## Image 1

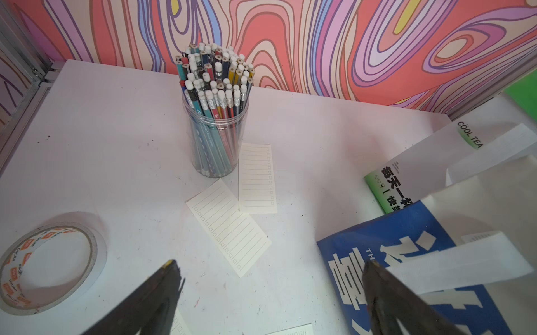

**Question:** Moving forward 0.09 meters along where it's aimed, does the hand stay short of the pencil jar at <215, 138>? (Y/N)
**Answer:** Y

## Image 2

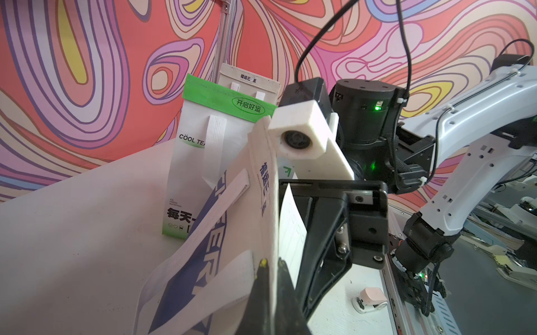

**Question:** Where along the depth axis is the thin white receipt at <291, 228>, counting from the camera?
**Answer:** That's 0.117 meters.

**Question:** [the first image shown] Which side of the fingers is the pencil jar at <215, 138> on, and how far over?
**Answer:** Around 0.072 meters to the left.

